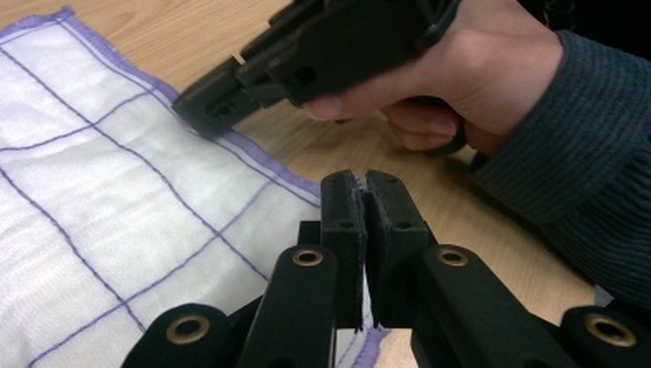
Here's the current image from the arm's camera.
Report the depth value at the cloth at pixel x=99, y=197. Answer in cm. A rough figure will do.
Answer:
That's 17 cm.
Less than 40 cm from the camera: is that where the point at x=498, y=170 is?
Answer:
yes
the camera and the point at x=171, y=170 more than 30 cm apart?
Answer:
no
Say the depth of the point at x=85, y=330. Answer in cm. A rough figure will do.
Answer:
13 cm or so.
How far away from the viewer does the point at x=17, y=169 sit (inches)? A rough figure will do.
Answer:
Looks like 6 in.
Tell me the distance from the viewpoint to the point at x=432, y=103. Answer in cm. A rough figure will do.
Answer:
Around 17 cm.
